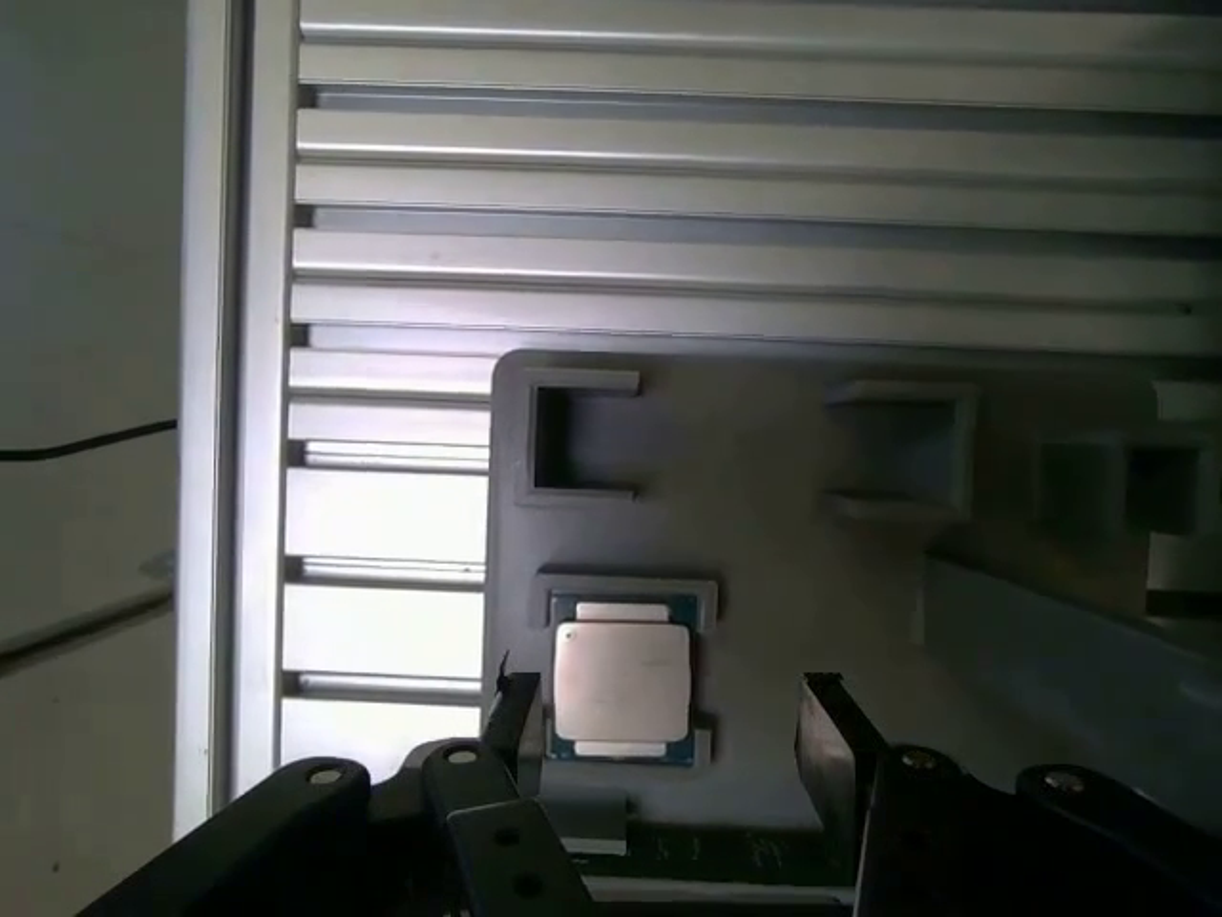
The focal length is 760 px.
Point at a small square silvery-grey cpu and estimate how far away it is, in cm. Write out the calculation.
Position in the image: (621, 688)
Edges: (554, 688), (690, 688)
Span in pixels = 690 − 554 = 136 px
Actual span ≈ 4.2 cm
Distance = focal length × actual span / span in pixels = 760 × 4.2 / 136 = 23.5 cm
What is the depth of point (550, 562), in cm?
24.6
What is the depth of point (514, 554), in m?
0.247
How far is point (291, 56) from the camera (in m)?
0.249
